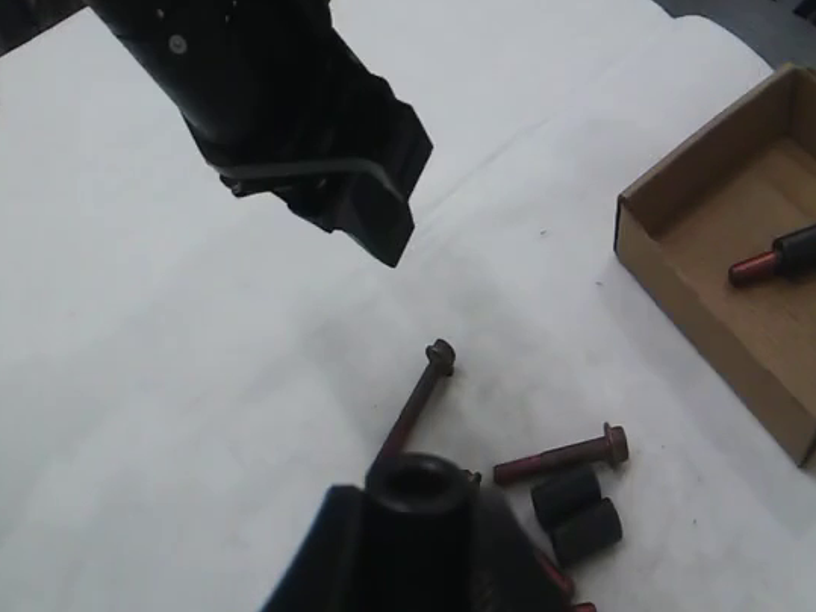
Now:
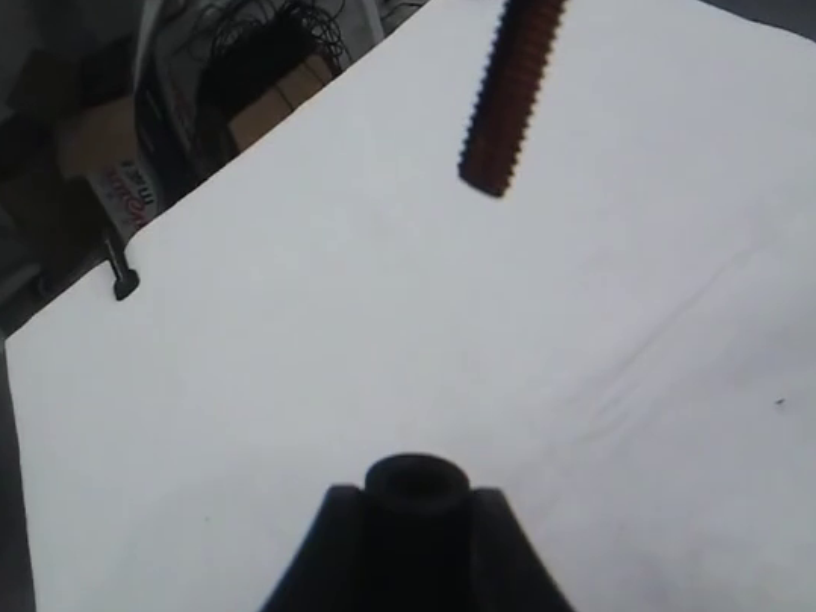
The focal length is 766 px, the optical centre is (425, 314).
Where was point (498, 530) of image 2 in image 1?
on the gripper
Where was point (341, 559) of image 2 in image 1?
on the gripper
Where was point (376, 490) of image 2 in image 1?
on the gripper
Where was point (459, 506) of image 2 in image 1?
on the gripper
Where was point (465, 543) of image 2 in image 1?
on the gripper
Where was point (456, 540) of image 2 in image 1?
on the gripper
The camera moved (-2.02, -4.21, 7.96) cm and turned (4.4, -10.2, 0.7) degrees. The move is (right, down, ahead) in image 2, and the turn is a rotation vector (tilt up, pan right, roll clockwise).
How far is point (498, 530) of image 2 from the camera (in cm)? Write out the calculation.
In image 1: it moves with the camera, so can't triangulate
Depth ≈ 10.4 cm
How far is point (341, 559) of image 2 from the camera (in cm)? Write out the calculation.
In image 1: it moves with the camera, so can't triangulate
Depth ≈ 9.9 cm
